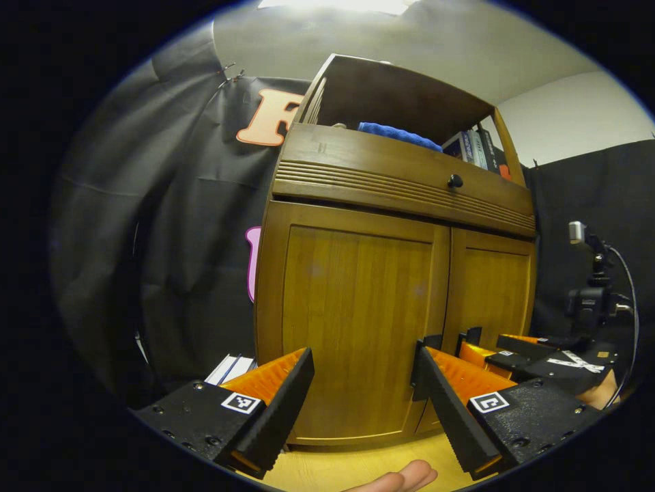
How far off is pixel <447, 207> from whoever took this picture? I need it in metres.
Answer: 0.295 metres
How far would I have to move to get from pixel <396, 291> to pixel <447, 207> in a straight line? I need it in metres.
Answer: 0.168 metres
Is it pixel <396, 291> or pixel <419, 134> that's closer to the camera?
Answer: pixel <396, 291>
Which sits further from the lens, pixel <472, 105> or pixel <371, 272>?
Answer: pixel <472, 105>
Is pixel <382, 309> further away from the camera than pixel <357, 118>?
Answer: no
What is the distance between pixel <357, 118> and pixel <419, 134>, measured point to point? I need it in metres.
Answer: 0.249 metres
